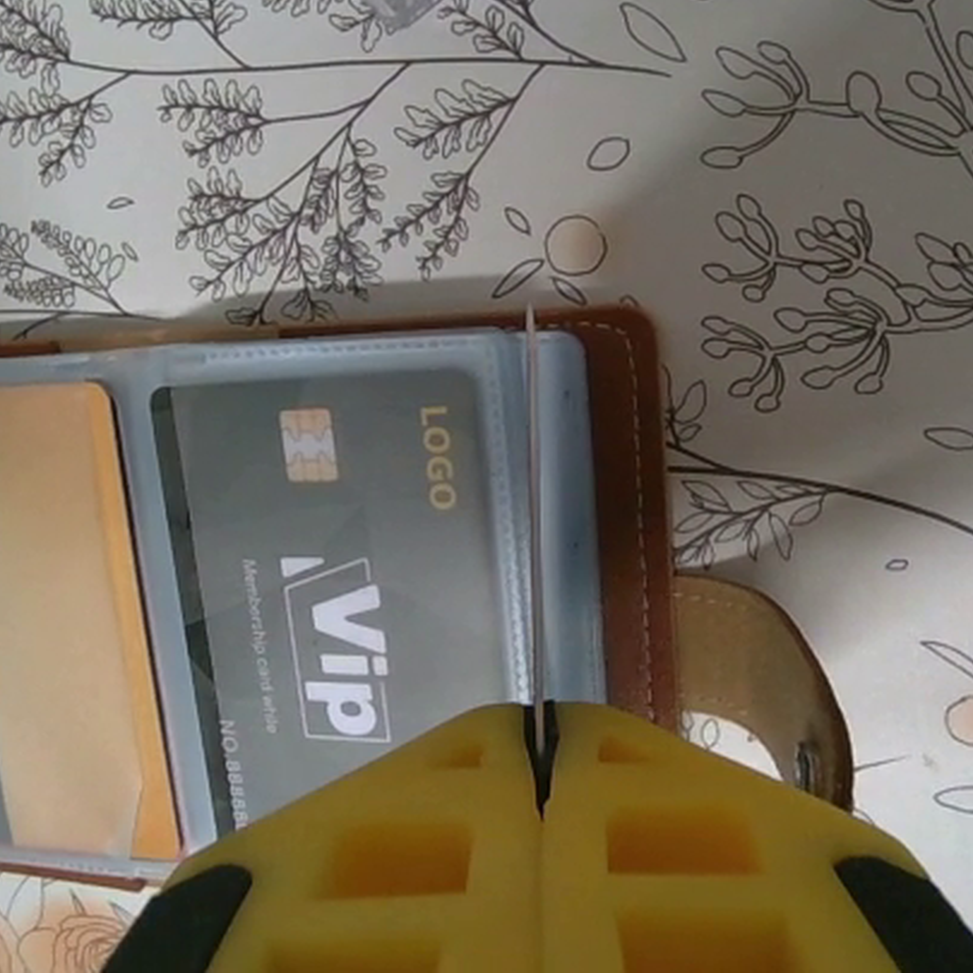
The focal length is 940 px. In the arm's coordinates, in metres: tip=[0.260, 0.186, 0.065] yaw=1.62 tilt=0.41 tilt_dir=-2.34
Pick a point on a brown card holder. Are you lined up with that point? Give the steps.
Brown card holder: pixel (630, 517)
Where the gripper would land: (625, 597)
Error right in the picture ≈ 0.001 m
Error up in the picture ≈ 0.012 m
Picture right, in the arm's axes = (cos(yaw), sin(yaw)) = (cos(1.62), sin(1.62)) = (-0.049, 0.999)
Picture up, in the arm's axes = (-sin(yaw), cos(yaw)) = (-0.999, -0.049)
Move = error right × picture right + error up × picture up = 0.001 × (-0.049, 0.999) + 0.012 × (-0.999, -0.049) = (-0.012, 0.000) m
New position = tip + move = (0.260, 0.186) + (-0.012, 0.000) = (0.248, 0.186) m
Distance to move = √((-0.012)² + 0.000²) = 0.012 m
Lined up (within 0.02 m)? 0.012 < 0.02, so yes
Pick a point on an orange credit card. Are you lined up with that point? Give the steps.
Orange credit card: pixel (30, 589)
Where the gripper would land: (625, 597)
Error right in the picture ≈ -0.103 m
Error up in the picture ≈ -0.006 m
Picture right, in the arm's axes = (cos(yaw), sin(yaw)) = (cos(1.62), sin(1.62)) = (-0.049, 0.999)
Picture up, in the arm's axes = (-sin(yaw), cos(yaw)) = (-0.999, -0.049)
Move = error right × picture right + error up × picture up = -0.103 × (-0.049, 0.999) + (-0.006) × (-0.999, -0.049) = (0.011, -0.103) m
New position = tip + move = (0.260, 0.186) + (0.011, -0.103) = (0.271, 0.083) m
Distance to move = √(0.011² + (-0.103)²) = 0.104 m
Lined up (within 0.02 m)? 0.104 ≥ 0.02, so no
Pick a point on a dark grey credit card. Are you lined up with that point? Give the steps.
Dark grey credit card: pixel (342, 568)
Where the gripper would land: (625, 597)
Error right in the picture ≈ -0.043 m
Error up in the picture ≈ 0.003 m
Picture right, in the arm's axes = (cos(yaw), sin(yaw)) = (cos(1.62), sin(1.62)) = (-0.049, 0.999)
Picture up, in the arm's axes = (-sin(yaw), cos(yaw)) = (-0.999, -0.049)
Move = error right × picture right + error up × picture up = -0.043 × (-0.049, 0.999) + 0.003 × (-0.999, -0.049) = (-0.001, -0.043) m
New position = tip + move = (0.260, 0.186) + (-0.001, -0.043) = (0.259, 0.143) m
Distance to move = √((-0.001)² + (-0.043)²) = 0.043 m
Lined up (within 0.02 m)? 0.043 ≥ 0.02, so no
